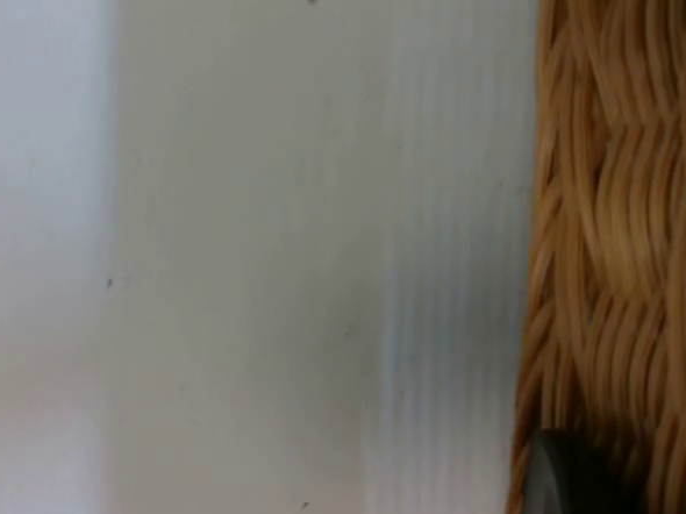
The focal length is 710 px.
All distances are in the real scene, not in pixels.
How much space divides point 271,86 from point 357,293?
0.047m

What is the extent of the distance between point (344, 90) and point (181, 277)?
51 mm

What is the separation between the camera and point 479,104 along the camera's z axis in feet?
0.506

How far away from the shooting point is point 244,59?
145 mm

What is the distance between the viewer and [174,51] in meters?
0.142

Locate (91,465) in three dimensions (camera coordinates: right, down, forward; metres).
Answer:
(-0.050, 0.042, 0.143)

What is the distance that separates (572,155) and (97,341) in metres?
0.100

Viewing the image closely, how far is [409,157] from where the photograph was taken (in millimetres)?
153

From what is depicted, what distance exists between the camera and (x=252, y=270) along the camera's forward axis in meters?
0.148

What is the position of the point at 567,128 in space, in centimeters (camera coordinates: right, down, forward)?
(4.4, -2.5, 14.0)

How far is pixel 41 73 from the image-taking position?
5.28 inches

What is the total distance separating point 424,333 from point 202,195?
0.056 metres

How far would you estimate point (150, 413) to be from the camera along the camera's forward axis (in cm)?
14.6

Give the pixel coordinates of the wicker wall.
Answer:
(620,236)

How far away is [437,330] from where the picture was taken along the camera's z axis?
15.6cm
